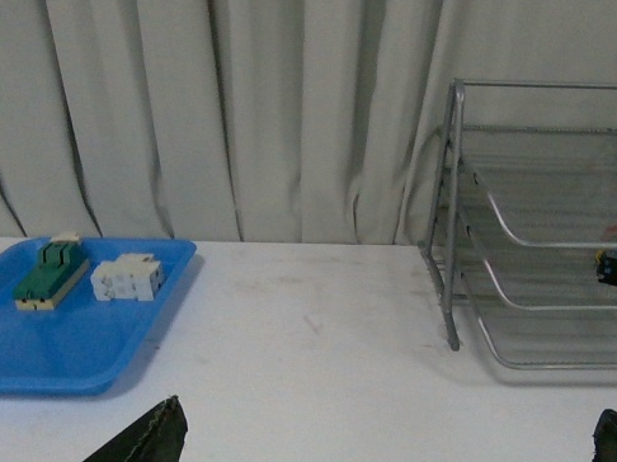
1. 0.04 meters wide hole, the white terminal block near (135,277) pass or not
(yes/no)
no
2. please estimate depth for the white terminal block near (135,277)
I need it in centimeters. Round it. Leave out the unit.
62
